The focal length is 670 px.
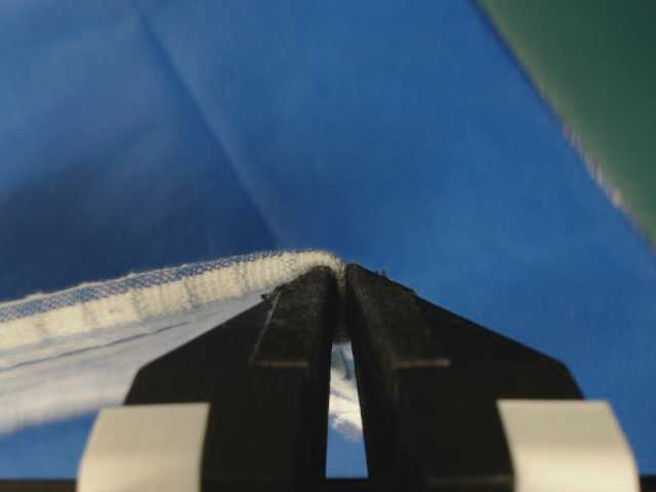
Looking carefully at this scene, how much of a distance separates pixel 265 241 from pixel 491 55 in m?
0.169

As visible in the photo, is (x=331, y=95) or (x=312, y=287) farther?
(x=331, y=95)

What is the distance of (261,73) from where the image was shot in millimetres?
377

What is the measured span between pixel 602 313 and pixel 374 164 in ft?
0.458

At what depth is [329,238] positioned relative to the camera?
13.68 inches

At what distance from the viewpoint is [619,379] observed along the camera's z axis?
0.327m

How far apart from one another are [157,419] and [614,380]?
0.303 metres

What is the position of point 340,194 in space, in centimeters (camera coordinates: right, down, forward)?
(0.9, -3.3, 35.5)

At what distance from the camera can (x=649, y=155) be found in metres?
0.364

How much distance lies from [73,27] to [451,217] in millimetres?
242

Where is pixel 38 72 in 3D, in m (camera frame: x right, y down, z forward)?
(-0.161, -0.103, 0.375)

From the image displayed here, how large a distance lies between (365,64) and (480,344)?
31.0 cm

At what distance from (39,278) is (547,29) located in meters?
0.315

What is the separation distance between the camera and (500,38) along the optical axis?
0.386 meters

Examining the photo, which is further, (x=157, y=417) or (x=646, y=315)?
(x=646, y=315)

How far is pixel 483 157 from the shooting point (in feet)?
1.188

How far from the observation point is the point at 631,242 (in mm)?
348

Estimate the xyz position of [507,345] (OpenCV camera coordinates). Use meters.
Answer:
(0.026, 0.013, 0.093)

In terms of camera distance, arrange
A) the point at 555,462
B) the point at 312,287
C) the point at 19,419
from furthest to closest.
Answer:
the point at 19,419, the point at 312,287, the point at 555,462

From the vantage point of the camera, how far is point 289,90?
37.4 cm

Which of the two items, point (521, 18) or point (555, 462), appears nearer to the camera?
point (555, 462)

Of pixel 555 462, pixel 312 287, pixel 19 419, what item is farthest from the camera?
pixel 19 419

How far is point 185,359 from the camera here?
89 mm
